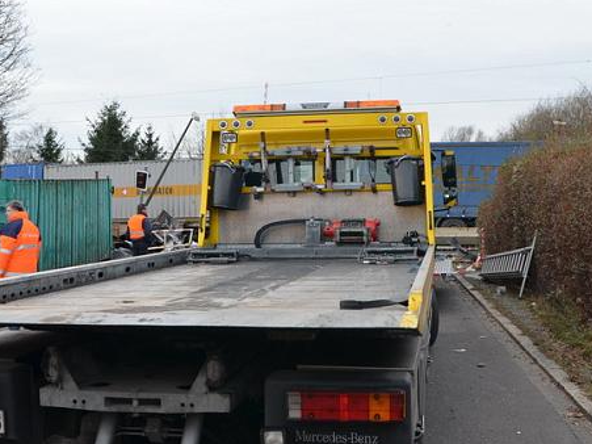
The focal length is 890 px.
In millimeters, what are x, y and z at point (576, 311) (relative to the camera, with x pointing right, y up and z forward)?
(3781, -1211, 12099)

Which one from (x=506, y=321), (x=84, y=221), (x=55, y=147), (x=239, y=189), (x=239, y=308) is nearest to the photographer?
(x=239, y=308)

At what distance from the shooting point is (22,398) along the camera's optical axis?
4.19m

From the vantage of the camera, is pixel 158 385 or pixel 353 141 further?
pixel 353 141

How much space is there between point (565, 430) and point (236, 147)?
15.3ft

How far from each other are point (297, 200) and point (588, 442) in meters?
4.26

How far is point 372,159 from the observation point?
995 centimetres

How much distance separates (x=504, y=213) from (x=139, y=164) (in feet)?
74.6

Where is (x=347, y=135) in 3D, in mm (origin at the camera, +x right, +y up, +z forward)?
(570, 958, 9958)

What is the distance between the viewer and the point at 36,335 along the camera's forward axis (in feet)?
15.5

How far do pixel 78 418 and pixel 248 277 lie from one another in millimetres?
3114

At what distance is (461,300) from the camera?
17.0 m

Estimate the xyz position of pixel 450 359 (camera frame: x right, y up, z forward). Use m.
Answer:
(1.80, -1.59, 10.41)

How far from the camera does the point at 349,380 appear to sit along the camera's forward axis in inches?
154

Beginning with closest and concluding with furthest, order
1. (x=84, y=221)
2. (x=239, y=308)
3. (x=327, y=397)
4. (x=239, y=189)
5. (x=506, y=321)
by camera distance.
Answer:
(x=327, y=397)
(x=239, y=308)
(x=239, y=189)
(x=506, y=321)
(x=84, y=221)

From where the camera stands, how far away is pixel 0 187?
18.1 meters

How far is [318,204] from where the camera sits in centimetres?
990

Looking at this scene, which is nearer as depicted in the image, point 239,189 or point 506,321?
point 239,189

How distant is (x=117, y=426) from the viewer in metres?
4.16

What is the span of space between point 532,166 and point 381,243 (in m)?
6.89

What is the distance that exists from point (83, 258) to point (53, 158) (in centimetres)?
3801

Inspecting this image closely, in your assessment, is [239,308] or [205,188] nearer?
[239,308]

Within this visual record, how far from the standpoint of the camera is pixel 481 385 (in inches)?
350
